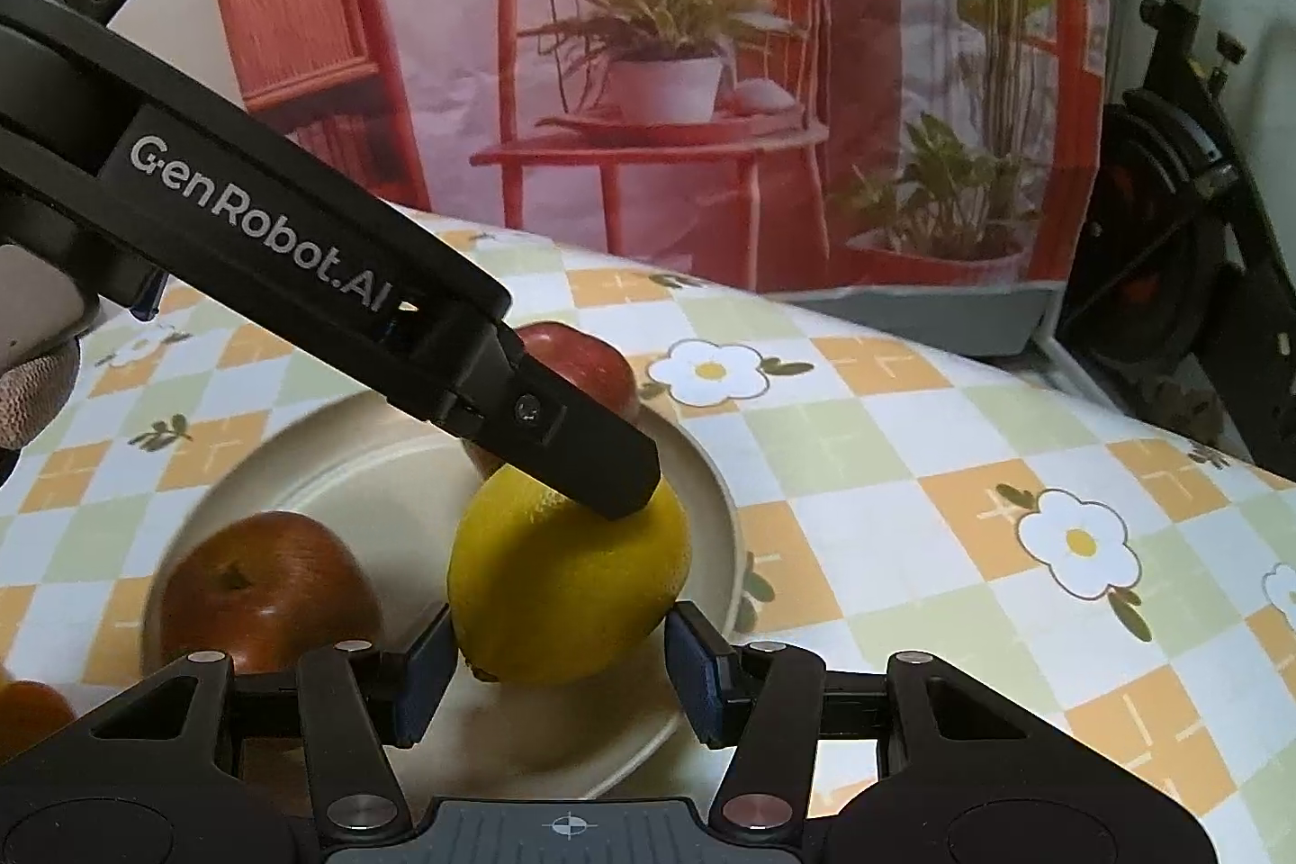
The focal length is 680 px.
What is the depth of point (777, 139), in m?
0.77
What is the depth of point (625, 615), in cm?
13.1
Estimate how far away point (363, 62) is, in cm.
67.5
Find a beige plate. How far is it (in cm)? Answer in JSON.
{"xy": [369, 472], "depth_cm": 26.2}
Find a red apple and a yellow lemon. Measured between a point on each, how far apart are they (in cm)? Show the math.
Red apple: pixel (580, 358), depth ≈ 21.0 cm
Yellow lemon: pixel (554, 589), depth ≈ 12.5 cm
Gap in the image plane ≈ 5.6 cm
Depth gap = 21.0 - 12.5 = 8.5 cm
Distance = √(gap in the image plane² + depth gap²) = √(5.6² + 8.5²) = 10.2 cm
